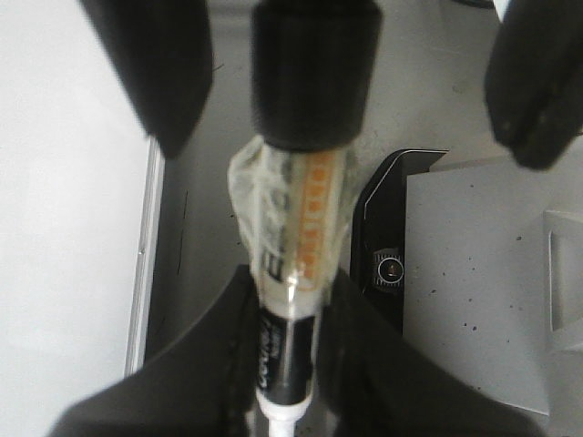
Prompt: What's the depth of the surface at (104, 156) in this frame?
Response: 14.5 in

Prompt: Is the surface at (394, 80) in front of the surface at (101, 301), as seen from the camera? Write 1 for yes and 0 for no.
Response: 0

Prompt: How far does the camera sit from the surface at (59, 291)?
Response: 13.1 in

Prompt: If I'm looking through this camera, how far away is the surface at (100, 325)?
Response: 14.3 in

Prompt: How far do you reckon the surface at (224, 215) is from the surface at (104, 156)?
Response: 28.5 in

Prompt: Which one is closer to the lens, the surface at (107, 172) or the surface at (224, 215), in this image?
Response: The surface at (107, 172)

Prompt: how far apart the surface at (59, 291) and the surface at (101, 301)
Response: 1.5 in

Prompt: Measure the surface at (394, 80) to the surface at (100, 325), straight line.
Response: 37.7 in

